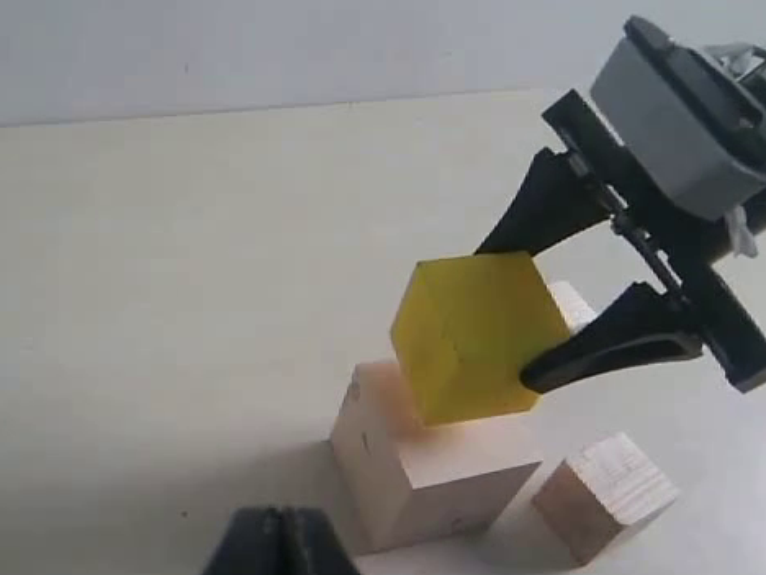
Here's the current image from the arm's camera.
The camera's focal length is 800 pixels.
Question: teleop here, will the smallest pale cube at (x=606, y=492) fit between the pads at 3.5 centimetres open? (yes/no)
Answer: No

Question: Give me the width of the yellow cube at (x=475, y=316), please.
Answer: 8 centimetres

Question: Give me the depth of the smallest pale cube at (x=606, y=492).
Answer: 46 centimetres

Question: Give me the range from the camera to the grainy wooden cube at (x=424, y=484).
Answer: 41 centimetres

